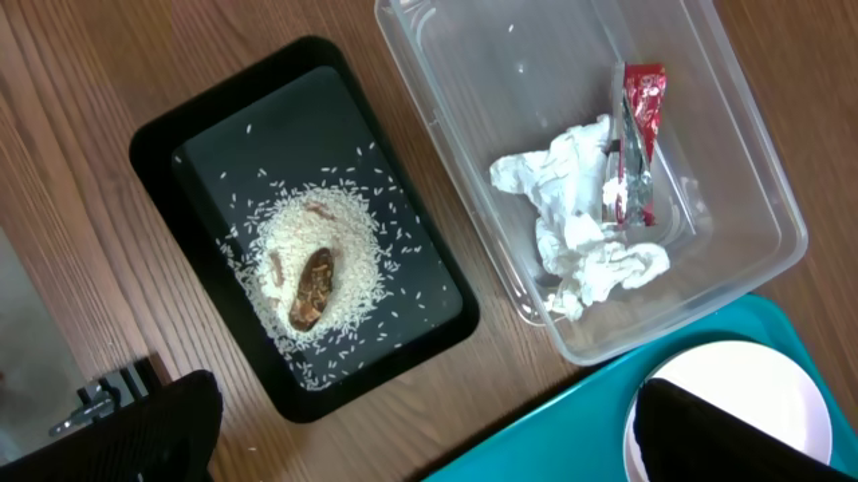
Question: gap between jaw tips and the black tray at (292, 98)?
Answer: Around 33.5 centimetres, I'd say.

